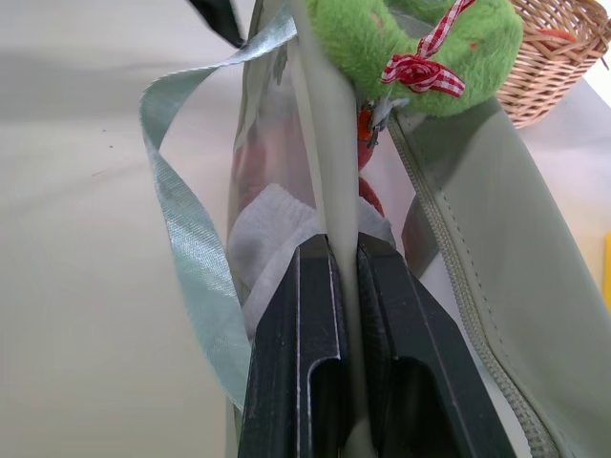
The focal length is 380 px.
> Compute the depth of point (582, 437) in camera coordinates. Use a full sentence.
The distance between the lens and point (582, 437) is 3.1 inches.
> Point (540, 330) is how far from the camera? Use a full sentence.
Point (540, 330) lies at roughly 3.5 inches from the camera.
> How far away from the viewer does point (500, 351) sit? Use a full sentence.
The z-distance from the camera to point (500, 351) is 3.5 inches.
> Which is closer: point (456, 186), point (364, 321)? Use a full sentence.
Out of point (456, 186) and point (364, 321), closest to the camera is point (364, 321).
